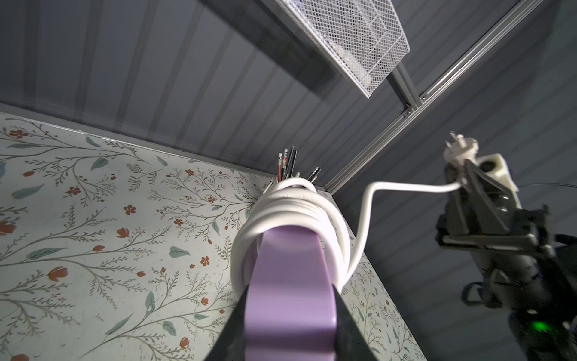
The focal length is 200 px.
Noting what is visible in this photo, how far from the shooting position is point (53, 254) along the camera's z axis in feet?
0.779

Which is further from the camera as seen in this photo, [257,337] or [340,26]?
[340,26]

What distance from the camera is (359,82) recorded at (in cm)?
39.7

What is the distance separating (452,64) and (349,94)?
387mm

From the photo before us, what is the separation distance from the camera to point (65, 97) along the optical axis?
1.139 ft

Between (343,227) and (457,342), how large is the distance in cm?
75.4

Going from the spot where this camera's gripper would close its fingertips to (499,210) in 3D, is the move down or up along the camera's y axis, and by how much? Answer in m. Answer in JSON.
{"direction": "up", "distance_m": 0.020}

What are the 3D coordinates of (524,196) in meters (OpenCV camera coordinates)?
(0.624, 0.039, 0.532)

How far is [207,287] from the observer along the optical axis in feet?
1.067

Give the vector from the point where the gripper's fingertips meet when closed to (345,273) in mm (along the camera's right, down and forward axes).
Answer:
(33, -1, 21)

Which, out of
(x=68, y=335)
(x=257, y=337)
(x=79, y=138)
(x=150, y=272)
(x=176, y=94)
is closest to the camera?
(x=257, y=337)

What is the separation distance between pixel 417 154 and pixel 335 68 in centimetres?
43.7

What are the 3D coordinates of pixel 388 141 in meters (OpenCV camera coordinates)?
(0.387, -0.140, 0.783)

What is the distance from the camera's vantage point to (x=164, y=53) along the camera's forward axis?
13.97 inches

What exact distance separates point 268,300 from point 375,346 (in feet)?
1.900

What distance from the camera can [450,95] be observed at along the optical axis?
0.678 meters

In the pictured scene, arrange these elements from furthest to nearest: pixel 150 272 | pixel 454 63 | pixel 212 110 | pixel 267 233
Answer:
1. pixel 454 63
2. pixel 212 110
3. pixel 150 272
4. pixel 267 233

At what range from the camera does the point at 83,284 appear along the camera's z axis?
239 millimetres

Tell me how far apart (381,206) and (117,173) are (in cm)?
78.4

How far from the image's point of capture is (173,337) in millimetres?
261

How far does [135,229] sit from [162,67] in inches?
10.63

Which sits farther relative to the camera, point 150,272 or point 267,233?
point 150,272

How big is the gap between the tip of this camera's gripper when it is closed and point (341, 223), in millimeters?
51

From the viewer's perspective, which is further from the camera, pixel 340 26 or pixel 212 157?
pixel 212 157

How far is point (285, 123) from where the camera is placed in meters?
0.569

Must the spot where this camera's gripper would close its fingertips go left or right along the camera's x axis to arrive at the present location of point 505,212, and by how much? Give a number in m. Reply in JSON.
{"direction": "right", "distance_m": 0.242}

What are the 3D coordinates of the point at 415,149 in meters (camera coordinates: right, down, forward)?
(0.456, -0.103, 0.724)
